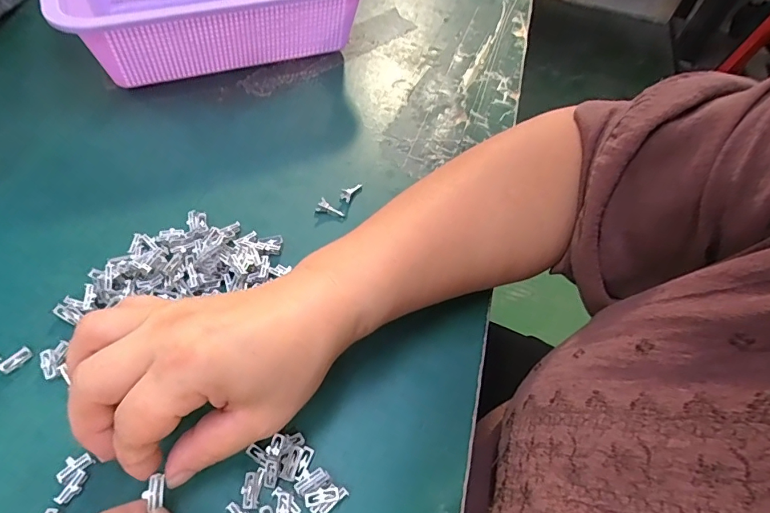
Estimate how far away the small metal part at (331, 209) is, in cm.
32.5
